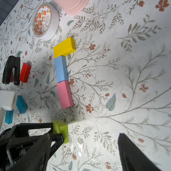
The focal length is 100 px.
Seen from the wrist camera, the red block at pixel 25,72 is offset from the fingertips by 21 cm left.
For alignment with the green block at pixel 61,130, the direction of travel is left.
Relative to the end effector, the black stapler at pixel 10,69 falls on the left.
